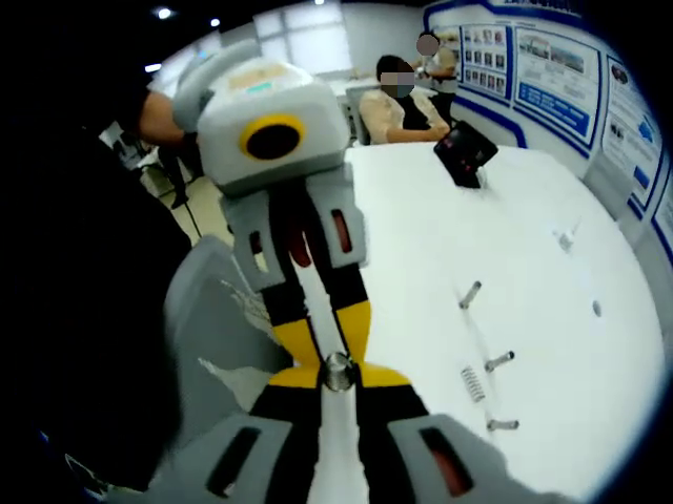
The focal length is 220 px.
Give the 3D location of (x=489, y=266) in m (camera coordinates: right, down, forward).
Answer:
(0.257, 0.010, 0.318)

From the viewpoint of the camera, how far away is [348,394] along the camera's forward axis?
0.771ft

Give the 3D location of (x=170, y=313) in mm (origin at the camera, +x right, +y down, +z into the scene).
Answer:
(-179, 56, 179)

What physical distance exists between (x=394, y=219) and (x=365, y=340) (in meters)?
0.331

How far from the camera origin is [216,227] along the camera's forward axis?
5.997ft

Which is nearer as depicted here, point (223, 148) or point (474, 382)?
point (223, 148)

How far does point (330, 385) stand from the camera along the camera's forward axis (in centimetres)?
10.7

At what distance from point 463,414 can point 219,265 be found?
14.11 inches

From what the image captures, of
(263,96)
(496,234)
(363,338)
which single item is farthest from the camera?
(496,234)

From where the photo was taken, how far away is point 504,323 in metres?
0.252

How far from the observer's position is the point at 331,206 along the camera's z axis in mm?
123

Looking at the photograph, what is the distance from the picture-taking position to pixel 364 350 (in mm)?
120

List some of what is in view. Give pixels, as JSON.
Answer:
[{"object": "round metal ring", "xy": [338, 371]}]

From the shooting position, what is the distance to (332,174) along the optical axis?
124mm

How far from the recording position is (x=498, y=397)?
191 millimetres

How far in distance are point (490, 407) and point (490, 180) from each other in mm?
547

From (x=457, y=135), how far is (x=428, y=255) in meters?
0.417

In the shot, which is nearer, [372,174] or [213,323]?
[213,323]
